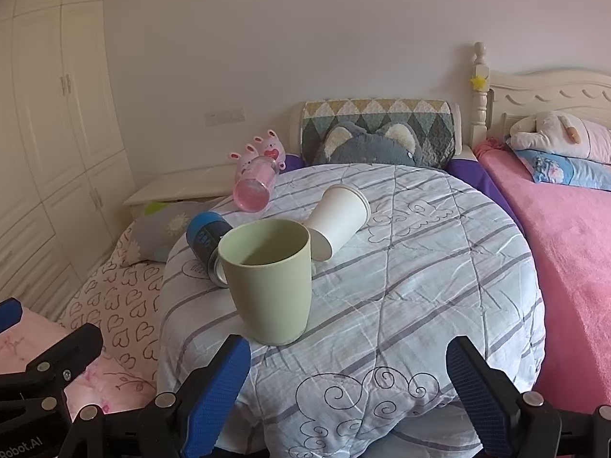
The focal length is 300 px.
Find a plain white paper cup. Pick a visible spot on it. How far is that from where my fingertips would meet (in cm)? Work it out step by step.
Where the fingertips would meet: pixel (348, 344), depth ≈ 12.9 cm
Plain white paper cup: pixel (340, 216), depth ≈ 37.2 cm
Ahead = object depth − fingertip depth = 37.2 − 12.9 = 24.3 cm
Right of the fingertips ≈ -0.9 cm
Down from the fingertips ≈ -9.5 cm
Total distance = √(ahead² + right² + down²) = √(24.3² + (-0.9)² + (-9.5)²) = 26.1 cm
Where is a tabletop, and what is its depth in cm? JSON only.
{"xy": [424, 269], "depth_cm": 34.3}
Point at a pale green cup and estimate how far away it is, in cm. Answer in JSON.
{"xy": [270, 284], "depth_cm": 22.1}
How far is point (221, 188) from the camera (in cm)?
132.2
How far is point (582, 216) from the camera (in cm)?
71.1
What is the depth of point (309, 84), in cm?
126.5
